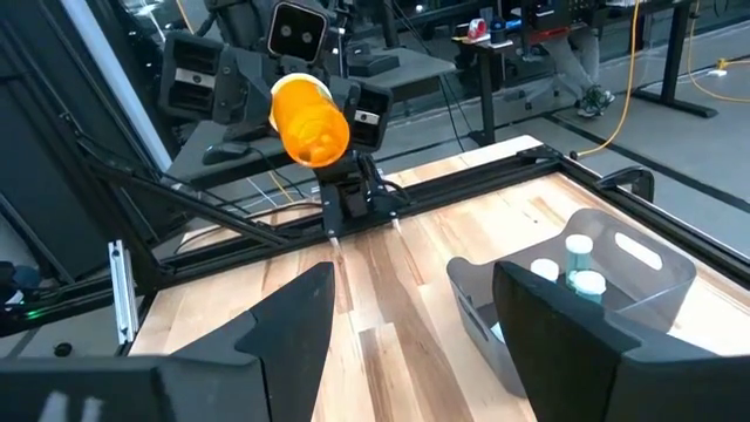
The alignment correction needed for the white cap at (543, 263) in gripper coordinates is 0.156 metres right and 0.137 metres down.
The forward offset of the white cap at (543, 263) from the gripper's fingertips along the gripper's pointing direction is 0.257 metres.
